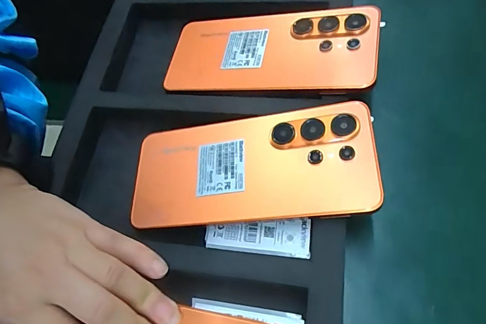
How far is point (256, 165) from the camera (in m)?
0.244
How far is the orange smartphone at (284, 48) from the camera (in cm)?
28.8
